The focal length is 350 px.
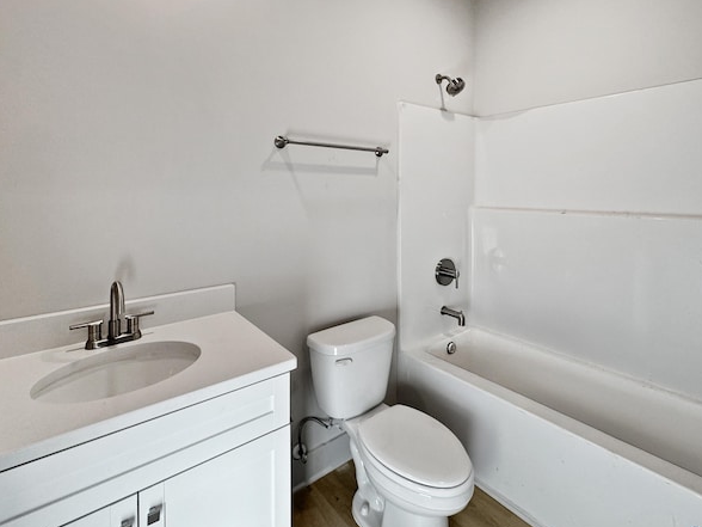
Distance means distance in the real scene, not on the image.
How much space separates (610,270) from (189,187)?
1.99 m

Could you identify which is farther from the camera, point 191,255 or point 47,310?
point 191,255

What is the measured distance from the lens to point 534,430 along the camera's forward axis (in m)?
1.46

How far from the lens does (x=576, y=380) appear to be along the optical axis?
1.87m

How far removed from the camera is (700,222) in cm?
148

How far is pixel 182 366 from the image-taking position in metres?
1.15

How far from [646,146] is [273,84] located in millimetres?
1729

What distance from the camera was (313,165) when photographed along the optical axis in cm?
160

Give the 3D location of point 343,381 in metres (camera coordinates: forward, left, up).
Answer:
(1.52, 0.03, -0.50)

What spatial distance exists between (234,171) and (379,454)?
3.95 feet

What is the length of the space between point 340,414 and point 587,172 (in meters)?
1.74

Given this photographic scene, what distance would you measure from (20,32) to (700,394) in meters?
2.81

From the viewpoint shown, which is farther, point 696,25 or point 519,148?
point 519,148

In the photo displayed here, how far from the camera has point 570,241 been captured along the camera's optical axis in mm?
1898

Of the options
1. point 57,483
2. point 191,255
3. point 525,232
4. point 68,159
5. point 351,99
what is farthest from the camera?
point 525,232

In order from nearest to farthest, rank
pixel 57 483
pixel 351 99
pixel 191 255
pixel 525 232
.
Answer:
pixel 57 483 → pixel 191 255 → pixel 351 99 → pixel 525 232

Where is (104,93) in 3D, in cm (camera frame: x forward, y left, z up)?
(113, 79, 54)

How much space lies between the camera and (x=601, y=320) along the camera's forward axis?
1816 mm

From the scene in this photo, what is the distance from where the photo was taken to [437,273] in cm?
218

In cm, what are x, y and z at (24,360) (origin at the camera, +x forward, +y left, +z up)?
(103, 94, -28)

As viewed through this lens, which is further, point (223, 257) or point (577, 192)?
point (577, 192)

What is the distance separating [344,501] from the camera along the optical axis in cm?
167

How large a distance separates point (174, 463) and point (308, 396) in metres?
0.89
